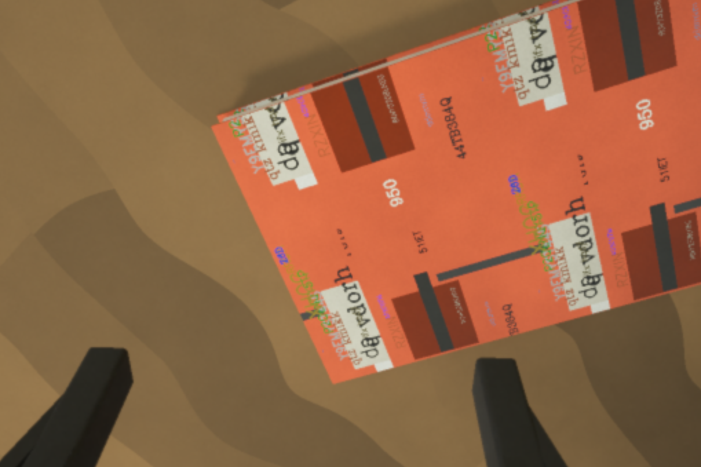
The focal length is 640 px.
Q: How far is the point at (543, 385) from the fingertips, broken down into sideways, up-down and forward-back? Roughly is fine. Say it as you would aloud.
A: nine centimetres to the right, twelve centimetres down, twelve centimetres forward
Q: How far must the fingertips go to be at the book near (519, 168)? Roughly is fine. Say it as you would aloud.
A: thirteen centimetres
